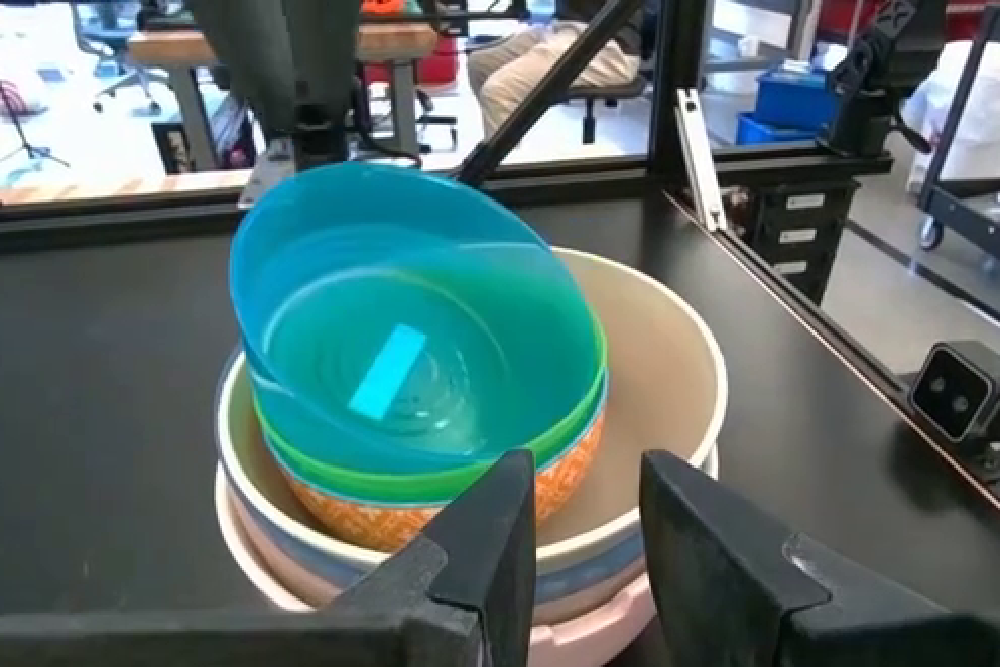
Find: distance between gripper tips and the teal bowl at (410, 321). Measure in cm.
approx. 16 cm

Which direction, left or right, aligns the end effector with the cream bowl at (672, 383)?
right

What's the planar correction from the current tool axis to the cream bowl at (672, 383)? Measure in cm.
right: 4 cm / down: 3 cm

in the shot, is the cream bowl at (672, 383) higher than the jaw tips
yes

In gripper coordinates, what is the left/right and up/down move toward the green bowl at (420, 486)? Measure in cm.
left: 4 cm / down: 4 cm

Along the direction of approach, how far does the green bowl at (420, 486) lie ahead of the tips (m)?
approx. 0.06 m

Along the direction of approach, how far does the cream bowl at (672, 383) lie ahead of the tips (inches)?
approx. 5 in

